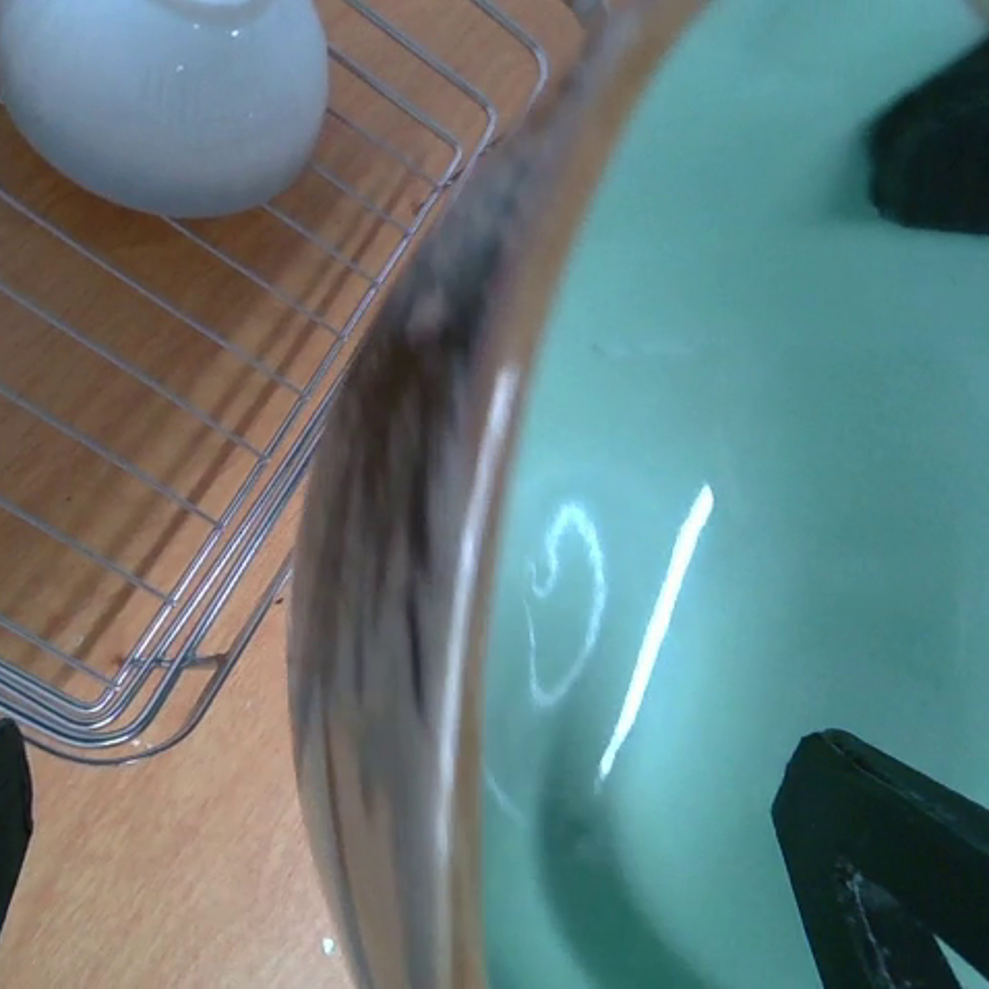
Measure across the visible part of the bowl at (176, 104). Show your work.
Real span ≈ 11.0 cm
Opposite edges: (7, 106), (325, 106)
Span in pixels = 325 - 7 = 318 px
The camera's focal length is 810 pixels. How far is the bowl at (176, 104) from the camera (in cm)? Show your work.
Distance from the camera = focal length * real span / span in pixels = 810 * 11.0 / 318 = 28.0 cm
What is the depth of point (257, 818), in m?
0.269
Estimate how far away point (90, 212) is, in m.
0.311
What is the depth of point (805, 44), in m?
0.069
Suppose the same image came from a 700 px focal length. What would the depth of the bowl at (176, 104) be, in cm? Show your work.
Distance from the camera = focal length * real span / span in pixels = 700 * 11.0 / 318 = 24.2 cm
